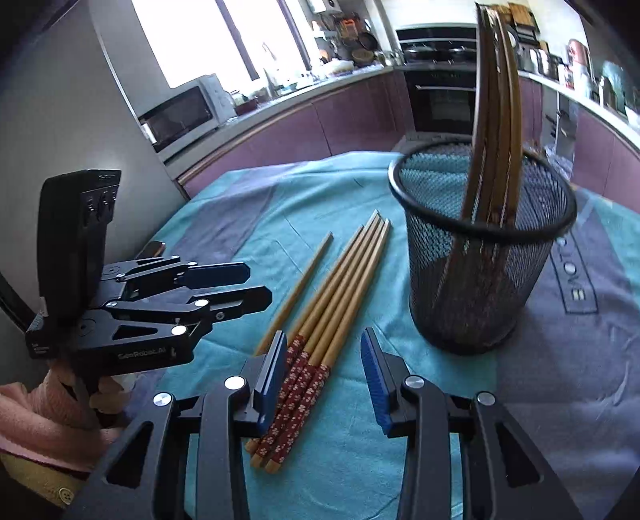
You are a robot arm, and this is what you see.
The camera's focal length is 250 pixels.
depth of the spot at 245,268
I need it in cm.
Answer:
19.4 centimetres
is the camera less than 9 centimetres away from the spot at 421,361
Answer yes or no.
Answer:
no
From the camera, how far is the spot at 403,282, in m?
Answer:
0.177 metres
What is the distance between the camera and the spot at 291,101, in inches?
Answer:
32.3 inches
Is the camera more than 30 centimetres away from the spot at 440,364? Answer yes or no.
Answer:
no
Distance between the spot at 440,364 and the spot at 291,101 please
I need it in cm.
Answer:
105.9 centimetres
